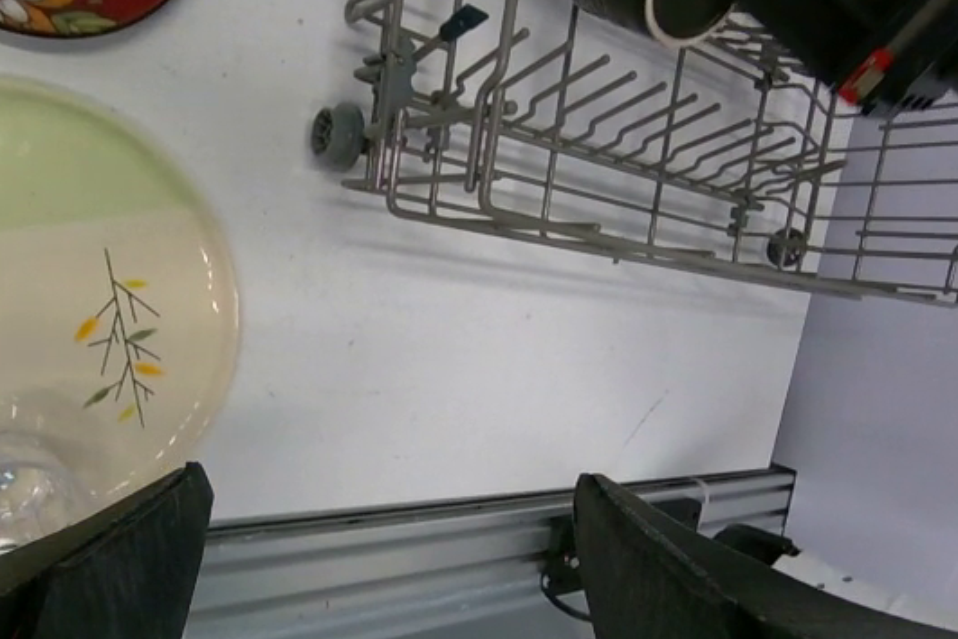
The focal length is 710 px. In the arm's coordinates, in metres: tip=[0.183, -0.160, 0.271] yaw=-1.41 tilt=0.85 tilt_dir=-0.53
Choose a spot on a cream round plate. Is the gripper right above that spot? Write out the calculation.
Cream round plate: pixel (24, 305)
Where the gripper would land: (105, 324)
Gap right in the picture ≈ -0.035 m
Gap up in the picture ≈ 0.012 m
Picture right, in the arm's axes = (cos(yaw), sin(yaw)) = (cos(-1.41), sin(-1.41)) = (0.160, -0.987)
Picture up, in the arm's axes = (-sin(yaw), cos(yaw)) = (0.987, 0.160)
Move = gap right * picture right + gap up * picture up = -0.035 * (0.160, -0.987) + 0.012 * (0.987, 0.160) = (0.006, 0.036) m
Target = tip + move = (0.183, -0.160) + (0.006, 0.036) = (0.189, -0.124) m
Distance to move = sqrt(0.006^2 + 0.036^2) = 0.036 m
Lined up (within 0.02 m)? 0.036 >= 0.02, so no
